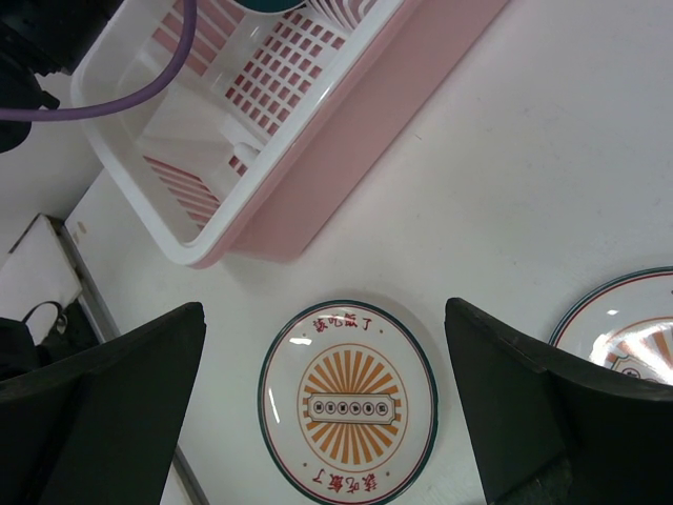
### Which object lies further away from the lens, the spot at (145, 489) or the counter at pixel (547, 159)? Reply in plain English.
The farther one is the counter at pixel (547, 159).

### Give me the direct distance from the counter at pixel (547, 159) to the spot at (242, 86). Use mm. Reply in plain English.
roughly 363mm

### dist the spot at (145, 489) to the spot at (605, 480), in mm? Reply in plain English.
approx 101mm

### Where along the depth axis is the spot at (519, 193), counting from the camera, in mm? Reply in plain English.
Around 354mm.

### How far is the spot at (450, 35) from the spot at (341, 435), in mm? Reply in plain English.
Somewhere around 364mm.

